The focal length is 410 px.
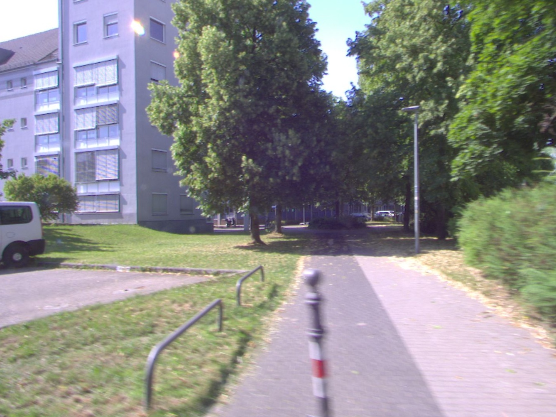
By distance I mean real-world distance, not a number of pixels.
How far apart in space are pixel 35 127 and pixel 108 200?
32.1 feet

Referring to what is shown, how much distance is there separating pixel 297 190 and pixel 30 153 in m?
27.8

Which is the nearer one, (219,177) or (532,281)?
(532,281)

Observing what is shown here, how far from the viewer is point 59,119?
32757mm

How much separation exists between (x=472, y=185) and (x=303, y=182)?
9615mm

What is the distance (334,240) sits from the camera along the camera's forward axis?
19790 millimetres

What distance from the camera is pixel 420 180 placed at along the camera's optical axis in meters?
14.2

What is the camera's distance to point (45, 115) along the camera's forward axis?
33.5 m

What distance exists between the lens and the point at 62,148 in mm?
32641

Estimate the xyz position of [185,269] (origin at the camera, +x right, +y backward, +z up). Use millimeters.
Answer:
(-2156, -9888, -1379)

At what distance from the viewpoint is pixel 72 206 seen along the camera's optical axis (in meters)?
27.7

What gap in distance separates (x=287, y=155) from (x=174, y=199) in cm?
1975

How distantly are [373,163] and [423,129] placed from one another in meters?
2.21

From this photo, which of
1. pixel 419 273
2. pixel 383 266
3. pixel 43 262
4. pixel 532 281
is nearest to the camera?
pixel 532 281

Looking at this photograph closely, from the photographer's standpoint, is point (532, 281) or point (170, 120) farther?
point (170, 120)

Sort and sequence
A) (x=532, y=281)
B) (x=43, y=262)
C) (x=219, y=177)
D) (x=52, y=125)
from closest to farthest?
(x=532, y=281)
(x=43, y=262)
(x=219, y=177)
(x=52, y=125)

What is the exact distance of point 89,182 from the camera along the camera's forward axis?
31.4m

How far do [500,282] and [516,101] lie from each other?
411 cm

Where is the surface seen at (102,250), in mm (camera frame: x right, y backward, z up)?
(-6831, -16797, -1573)

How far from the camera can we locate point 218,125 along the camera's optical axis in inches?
585

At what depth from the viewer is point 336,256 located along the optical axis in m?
13.1

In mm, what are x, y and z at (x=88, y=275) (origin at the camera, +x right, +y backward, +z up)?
(-4449, -10146, -1531)

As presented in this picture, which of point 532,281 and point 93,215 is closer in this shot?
point 532,281
